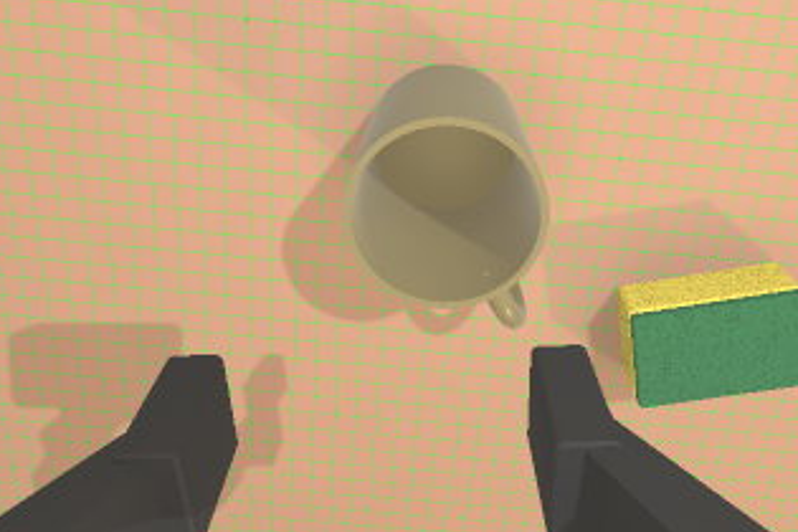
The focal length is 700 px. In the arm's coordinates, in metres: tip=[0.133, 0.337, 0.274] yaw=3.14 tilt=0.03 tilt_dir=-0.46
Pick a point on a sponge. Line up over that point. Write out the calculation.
Sponge: pixel (713, 335)
Going straight down, the gripper lands at: (419, 101)
Gap right in the image: about 0.143 m
Gap up in the image: about -0.113 m
Image right, in the arm's axes = (cos(yaw), sin(yaw)) = (cos(3.14), sin(3.14)) = (-1.000, 0.002)
Image up, in the arm's axes = (-sin(yaw), cos(yaw)) = (-0.002, -1.000)
Move = gap right * image right + gap up * image up = 0.143 * (-1.000, 0.002) + (-0.113) * (-0.002, -1.000) = (-0.143, 0.113) m
New position = tip + move = (0.133, 0.337) + (-0.143, 0.113) = (-0.010, 0.450) m
Length of the move = sqrt((-0.143)^2 + 0.113^2) = 0.182 m
Already lined up (within 0.02 m)? 0.182 >= 0.02, so no
